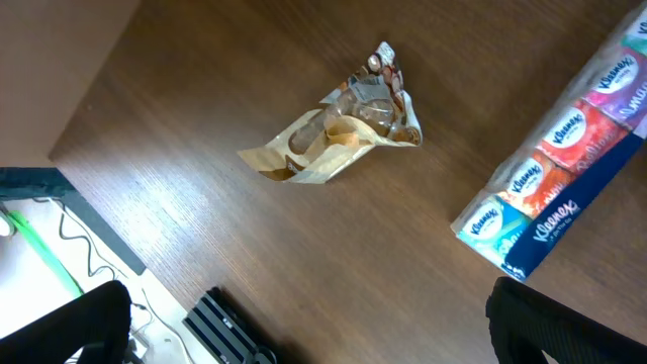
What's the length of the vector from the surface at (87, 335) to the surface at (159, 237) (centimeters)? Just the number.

43.9

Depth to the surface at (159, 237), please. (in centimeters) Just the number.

47.3

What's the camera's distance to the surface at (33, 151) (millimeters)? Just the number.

504

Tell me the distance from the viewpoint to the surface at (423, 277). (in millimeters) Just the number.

378

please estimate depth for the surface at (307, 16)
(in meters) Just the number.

0.409

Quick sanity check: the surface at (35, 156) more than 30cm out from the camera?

yes

